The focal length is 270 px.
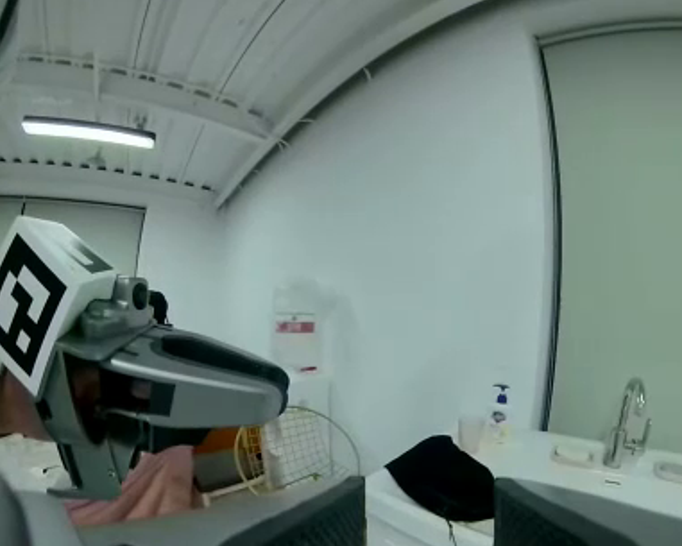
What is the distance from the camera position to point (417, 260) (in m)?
1.10

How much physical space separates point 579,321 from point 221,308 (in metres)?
3.87

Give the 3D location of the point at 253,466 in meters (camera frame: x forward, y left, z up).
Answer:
(1.142, 0.491, -0.904)

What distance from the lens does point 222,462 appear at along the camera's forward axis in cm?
116.5

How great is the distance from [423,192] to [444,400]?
0.87 metres

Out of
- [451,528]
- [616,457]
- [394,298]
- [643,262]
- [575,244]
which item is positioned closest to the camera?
[451,528]

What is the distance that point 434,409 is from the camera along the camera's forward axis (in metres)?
0.88

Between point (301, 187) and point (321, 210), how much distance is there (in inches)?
17.42

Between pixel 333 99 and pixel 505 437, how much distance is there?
2.48 m

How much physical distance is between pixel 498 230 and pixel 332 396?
3.824 ft

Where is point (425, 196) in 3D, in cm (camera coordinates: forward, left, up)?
(114.0, -34.3, 34.1)

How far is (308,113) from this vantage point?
2356mm

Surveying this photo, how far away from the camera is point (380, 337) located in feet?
3.88

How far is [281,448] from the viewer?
1.22m

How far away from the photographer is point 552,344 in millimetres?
701

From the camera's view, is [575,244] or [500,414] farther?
[575,244]

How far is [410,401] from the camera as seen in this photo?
974 mm

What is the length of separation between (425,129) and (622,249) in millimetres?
999

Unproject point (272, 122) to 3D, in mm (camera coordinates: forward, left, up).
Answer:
(2552, 667, 1389)

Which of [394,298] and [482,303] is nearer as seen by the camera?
[482,303]

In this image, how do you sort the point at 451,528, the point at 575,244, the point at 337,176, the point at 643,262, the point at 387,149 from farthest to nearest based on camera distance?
the point at 337,176 → the point at 387,149 → the point at 575,244 → the point at 643,262 → the point at 451,528

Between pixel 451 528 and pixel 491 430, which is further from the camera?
pixel 491 430

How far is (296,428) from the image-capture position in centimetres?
128.3
